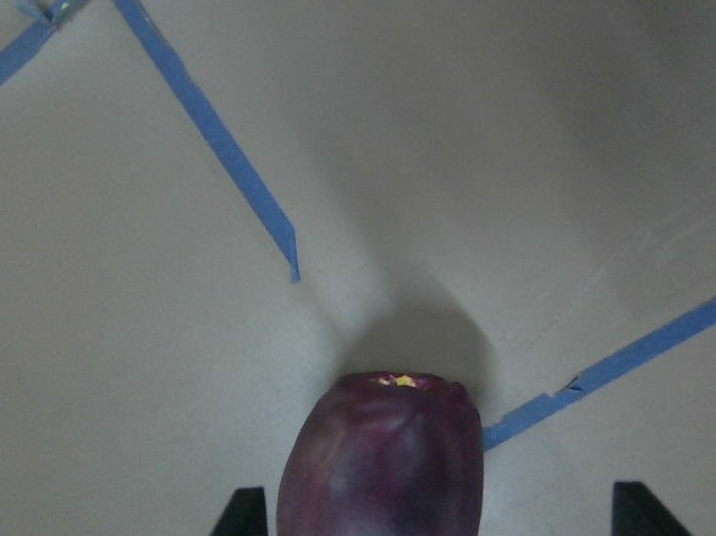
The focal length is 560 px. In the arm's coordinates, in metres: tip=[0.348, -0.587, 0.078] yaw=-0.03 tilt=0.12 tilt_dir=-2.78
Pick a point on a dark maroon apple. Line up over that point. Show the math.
Dark maroon apple: at (381, 487)
Where the gripper would land: (440, 452)
Offset right in the image ~ -0.020 m
Offset up in the image ~ -0.011 m
Image right, in the arm's axes = (cos(yaw), sin(yaw)) = (cos(-0.03), sin(-0.03)) = (1.000, -0.030)
Image up, in the arm's axes = (-sin(yaw), cos(yaw)) = (0.030, 1.000)
Move = offset right * image right + offset up * image up = -0.020 * (1.000, -0.030) + (-0.011) * (0.030, 1.000) = (-0.020, -0.010) m
Goal = tip + move = (0.348, -0.587) + (-0.020, -0.010) = (0.328, -0.597) m
Length of the move = sqrt((-0.020)**2 + (-0.010)**2) = 0.022 m
Lined up before the move (within 0.02 m)? 0.022 >= 0.02, so no
